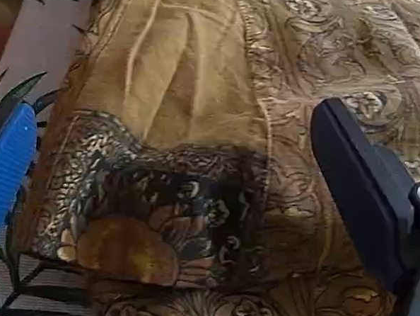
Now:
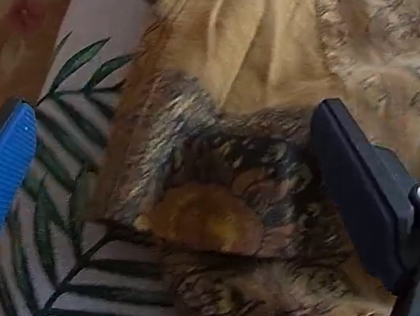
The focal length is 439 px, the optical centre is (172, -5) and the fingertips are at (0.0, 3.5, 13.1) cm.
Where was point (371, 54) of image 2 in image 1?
[301, 82]
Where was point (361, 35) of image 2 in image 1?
[292, 62]
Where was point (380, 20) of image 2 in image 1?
[313, 47]
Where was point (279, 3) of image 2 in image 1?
[203, 36]
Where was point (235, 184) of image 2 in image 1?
[151, 218]
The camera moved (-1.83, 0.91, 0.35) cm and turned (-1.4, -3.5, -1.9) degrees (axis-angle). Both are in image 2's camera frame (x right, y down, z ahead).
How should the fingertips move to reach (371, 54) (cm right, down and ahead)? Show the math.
Same point in image 1: (301, 82)
Lens distortion: too large to triangulate
Depth ≈ 15.7 cm
Right of the camera ≈ 7.8 cm
Down from the camera ≈ 2.3 cm
Offset = (right, down, depth) − fingertips = (7.8, 2.3, 15.7) − (0.0, 3.5, 13.1) = (7.8, -1.2, 2.6) cm
Between the fingers? no
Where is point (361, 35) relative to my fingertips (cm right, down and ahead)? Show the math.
Same point in image 1: (292, 62)
Lens distortion: too large to triangulate
Depth ≈ 16.2 cm
Right of the camera ≈ 7.5 cm
Down from the camera ≈ 1.6 cm
Offset = (right, down, depth) − fingertips = (7.5, 1.6, 16.2) − (0.0, 3.5, 13.1) = (7.5, -1.9, 3.1) cm
Between the fingers? no
